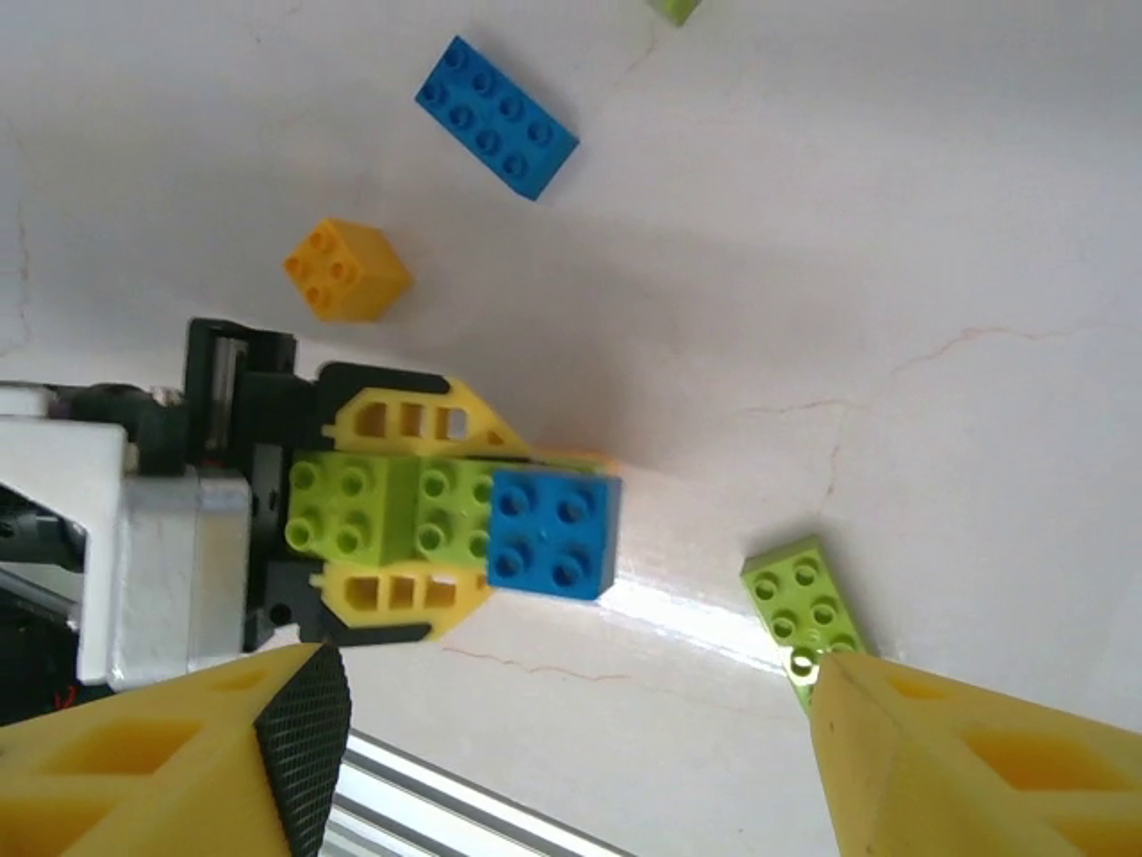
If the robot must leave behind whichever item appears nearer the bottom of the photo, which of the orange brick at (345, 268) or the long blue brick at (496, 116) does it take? the long blue brick
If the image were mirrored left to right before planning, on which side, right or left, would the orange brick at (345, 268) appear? right
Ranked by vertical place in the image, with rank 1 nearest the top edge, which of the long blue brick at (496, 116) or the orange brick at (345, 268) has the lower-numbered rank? the long blue brick
